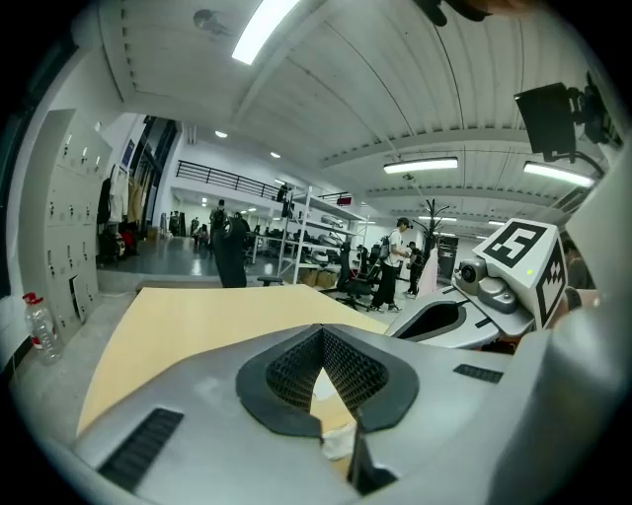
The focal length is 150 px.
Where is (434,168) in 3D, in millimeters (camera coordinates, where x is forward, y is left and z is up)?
(1691, -1676, 1226)

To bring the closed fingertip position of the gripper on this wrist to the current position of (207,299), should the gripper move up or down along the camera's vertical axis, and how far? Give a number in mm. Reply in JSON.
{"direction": "down", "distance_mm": 164}

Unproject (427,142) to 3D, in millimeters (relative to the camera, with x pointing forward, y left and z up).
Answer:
(1477, -1453, 1477)

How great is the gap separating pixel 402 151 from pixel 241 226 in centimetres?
241.1

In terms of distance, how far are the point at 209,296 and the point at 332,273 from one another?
101.61 inches

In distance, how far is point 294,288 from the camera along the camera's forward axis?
974 millimetres

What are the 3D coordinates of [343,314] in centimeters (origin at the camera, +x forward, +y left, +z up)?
(71.0, -12.1, -31.2)

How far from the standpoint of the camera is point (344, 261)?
242.2 centimetres

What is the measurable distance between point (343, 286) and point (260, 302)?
1882mm

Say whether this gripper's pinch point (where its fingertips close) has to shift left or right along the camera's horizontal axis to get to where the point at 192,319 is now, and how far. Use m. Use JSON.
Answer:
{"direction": "left", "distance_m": 0.460}

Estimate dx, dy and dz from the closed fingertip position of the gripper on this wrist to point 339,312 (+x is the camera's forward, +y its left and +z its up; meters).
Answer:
(0.619, -0.095, -0.255)

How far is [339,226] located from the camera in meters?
2.971

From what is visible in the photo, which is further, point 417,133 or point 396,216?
point 396,216

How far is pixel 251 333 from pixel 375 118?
248.6 cm

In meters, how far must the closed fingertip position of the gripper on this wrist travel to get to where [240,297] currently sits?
0.723

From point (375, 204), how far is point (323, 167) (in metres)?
2.151

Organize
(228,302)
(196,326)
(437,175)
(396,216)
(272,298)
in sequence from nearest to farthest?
1. (196,326)
2. (228,302)
3. (272,298)
4. (437,175)
5. (396,216)

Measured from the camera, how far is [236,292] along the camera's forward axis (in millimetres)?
724

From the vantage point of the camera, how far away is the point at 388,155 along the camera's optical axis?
7.316ft

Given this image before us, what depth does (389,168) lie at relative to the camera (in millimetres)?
2121

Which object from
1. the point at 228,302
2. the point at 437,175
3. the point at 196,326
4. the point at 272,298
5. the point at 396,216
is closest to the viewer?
the point at 196,326

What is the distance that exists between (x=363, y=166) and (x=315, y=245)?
1.967 meters

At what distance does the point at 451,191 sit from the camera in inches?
101.17

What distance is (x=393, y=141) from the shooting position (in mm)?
1807

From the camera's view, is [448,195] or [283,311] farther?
[448,195]

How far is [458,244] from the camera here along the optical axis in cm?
382.8

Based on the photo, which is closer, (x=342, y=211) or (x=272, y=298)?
(x=272, y=298)
